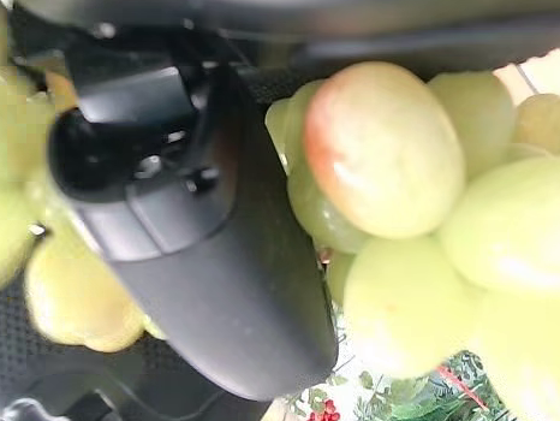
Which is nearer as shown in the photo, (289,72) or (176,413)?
(289,72)

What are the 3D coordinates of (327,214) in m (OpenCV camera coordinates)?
(0.009, 0.001, 0.069)

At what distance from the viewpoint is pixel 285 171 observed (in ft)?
0.247

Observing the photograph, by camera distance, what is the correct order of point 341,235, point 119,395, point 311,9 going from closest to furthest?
point 311,9
point 341,235
point 119,395

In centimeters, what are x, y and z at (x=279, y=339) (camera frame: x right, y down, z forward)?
(0.0, 2.5, 7.1)

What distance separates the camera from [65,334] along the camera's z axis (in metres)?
0.114

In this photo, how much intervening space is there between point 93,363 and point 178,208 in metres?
0.114

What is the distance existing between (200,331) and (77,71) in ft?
0.154

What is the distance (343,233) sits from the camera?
0.232ft

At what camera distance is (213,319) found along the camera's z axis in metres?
0.066

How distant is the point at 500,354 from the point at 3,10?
6.33 inches

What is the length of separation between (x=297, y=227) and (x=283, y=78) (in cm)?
3.0

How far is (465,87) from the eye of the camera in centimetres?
6.1

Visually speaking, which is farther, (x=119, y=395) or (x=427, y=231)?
(x=119, y=395)

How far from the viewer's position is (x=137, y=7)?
0.052 metres

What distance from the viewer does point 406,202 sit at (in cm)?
5.5

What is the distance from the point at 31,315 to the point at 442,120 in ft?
0.478

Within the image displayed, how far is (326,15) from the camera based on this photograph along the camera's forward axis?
0.164 feet

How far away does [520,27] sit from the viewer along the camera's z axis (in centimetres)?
5.2

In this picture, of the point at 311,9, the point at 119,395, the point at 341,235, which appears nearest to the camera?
the point at 311,9

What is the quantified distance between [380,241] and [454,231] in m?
0.014

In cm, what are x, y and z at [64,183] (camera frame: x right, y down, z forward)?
(-3.2, -0.4, 5.7)
